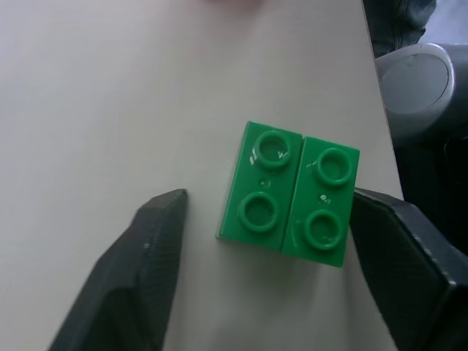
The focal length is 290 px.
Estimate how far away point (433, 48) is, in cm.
23.4
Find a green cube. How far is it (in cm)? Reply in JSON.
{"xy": [259, 201], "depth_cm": 8.5}
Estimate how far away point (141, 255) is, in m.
0.063
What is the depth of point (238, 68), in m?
0.122
